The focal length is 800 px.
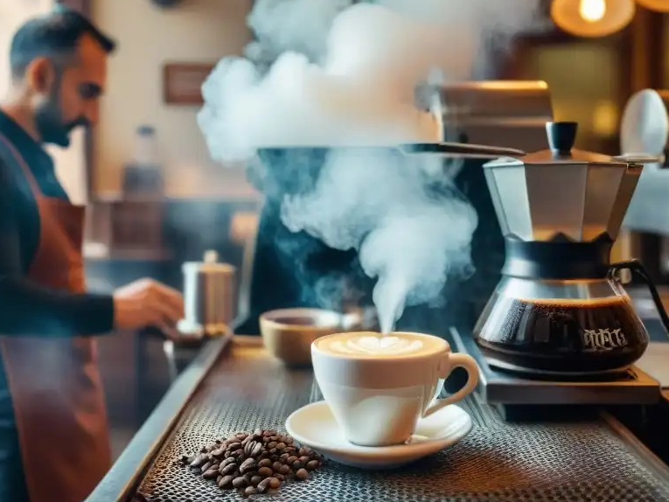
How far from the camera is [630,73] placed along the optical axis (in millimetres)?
4341

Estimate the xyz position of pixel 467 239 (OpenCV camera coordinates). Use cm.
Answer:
(22, -2, 130)

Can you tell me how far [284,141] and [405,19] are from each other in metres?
0.31

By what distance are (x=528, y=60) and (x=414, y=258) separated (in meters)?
3.40

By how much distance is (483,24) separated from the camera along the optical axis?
1.64 m

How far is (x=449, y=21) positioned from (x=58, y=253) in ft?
3.28

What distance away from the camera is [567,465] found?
820 mm

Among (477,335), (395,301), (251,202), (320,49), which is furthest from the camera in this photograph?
(251,202)

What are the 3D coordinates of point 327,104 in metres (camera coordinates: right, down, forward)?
(-0.01, -0.26, 1.40)

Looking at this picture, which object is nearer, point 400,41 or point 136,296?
point 400,41

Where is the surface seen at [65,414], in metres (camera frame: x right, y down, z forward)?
(-0.60, 0.36, 1.74)

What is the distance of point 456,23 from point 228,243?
9.00 ft

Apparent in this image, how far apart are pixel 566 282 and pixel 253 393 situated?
0.46 metres

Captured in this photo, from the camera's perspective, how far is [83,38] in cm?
191

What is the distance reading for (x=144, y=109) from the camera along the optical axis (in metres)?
4.25

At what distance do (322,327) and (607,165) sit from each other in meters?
0.51

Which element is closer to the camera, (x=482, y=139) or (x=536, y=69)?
(x=482, y=139)

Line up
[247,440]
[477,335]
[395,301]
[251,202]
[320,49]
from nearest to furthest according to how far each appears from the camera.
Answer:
[247,440], [477,335], [395,301], [320,49], [251,202]

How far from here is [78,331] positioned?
1.69 meters

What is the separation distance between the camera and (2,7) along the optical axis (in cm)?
421

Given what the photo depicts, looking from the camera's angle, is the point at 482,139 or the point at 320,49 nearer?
the point at 482,139

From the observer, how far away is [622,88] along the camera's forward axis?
435cm

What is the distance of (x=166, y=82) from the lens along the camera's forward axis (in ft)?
13.9
